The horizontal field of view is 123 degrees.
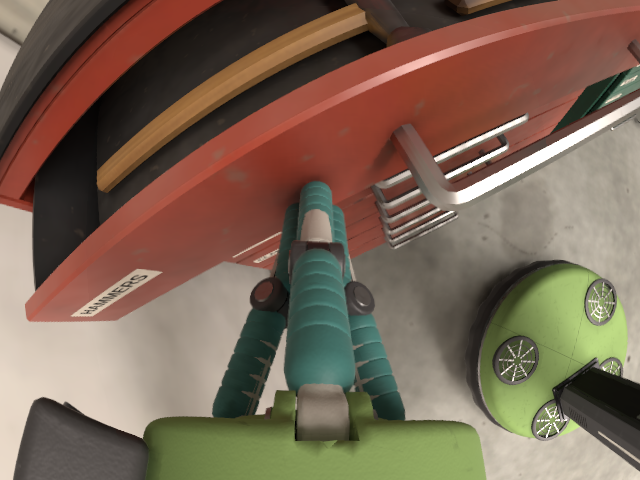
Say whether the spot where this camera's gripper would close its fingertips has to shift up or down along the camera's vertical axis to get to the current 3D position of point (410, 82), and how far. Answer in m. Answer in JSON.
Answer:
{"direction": "up", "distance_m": 0.045}

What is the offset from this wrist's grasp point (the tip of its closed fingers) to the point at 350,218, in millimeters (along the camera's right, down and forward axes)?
(53, -27, 361)

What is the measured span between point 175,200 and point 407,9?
21.8 centimetres

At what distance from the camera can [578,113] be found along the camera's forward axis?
0.53 metres

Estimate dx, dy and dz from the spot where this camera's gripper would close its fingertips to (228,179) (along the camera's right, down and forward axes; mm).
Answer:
(-31, -13, -29)

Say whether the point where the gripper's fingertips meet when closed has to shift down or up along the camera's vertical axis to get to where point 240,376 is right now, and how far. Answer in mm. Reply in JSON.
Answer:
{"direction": "down", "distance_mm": 51}

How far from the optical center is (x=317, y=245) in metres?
0.09

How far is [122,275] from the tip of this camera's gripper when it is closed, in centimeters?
10.6

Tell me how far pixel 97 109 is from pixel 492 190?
389 millimetres

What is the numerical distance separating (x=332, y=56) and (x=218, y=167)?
0.14m

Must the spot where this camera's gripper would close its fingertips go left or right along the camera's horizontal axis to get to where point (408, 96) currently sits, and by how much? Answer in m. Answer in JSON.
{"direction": "right", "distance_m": 0.034}

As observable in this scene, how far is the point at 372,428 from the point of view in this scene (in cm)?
3.5

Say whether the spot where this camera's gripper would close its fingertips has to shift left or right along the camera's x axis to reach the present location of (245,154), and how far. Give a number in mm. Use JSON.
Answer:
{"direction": "left", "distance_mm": 22}

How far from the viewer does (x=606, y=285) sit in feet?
1.88

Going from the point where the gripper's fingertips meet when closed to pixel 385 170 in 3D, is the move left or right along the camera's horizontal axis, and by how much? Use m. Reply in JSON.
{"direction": "right", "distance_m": 0.037}

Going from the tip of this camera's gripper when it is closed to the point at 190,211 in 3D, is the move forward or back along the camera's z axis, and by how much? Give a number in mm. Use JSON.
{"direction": "back", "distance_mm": 21}

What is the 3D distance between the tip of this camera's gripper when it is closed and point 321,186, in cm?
1.6

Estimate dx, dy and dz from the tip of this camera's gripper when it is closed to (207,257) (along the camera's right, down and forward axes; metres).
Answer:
(-0.062, 0.019, 0.032)

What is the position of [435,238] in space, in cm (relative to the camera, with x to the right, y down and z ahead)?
(39.4, -0.5, 96.3)

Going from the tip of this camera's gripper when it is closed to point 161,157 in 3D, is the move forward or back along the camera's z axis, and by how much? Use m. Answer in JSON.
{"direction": "forward", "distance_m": 0.078}
